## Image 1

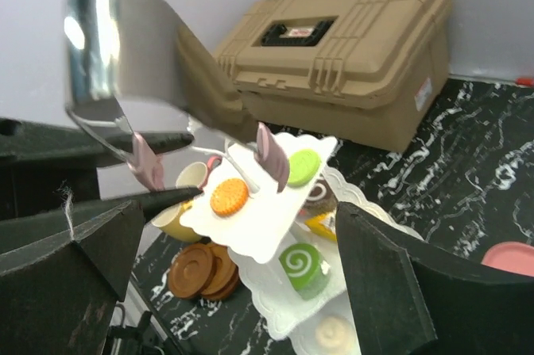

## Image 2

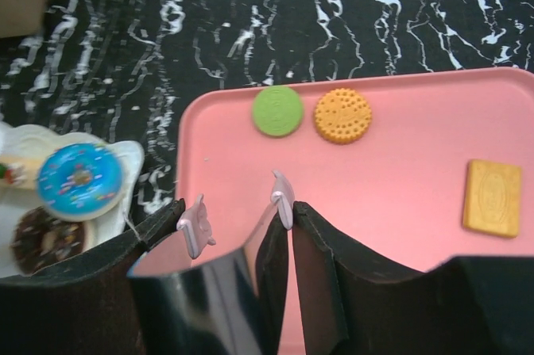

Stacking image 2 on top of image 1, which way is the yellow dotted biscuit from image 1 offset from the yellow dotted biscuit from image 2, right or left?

Left

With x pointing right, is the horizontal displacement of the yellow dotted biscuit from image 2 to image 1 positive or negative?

Negative

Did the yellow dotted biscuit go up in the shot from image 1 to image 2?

Yes

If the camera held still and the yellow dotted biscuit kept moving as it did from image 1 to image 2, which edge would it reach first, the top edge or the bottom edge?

The top edge

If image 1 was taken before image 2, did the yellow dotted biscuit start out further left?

Yes

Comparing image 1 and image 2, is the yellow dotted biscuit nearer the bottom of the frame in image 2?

No

